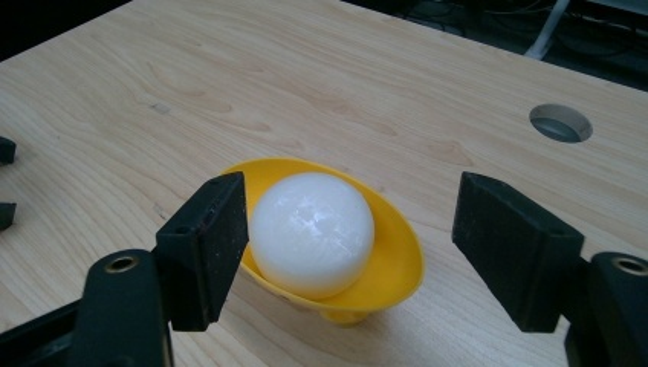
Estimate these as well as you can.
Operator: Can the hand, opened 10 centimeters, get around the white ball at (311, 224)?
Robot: Yep
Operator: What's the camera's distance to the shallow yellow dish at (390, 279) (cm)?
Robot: 17.4
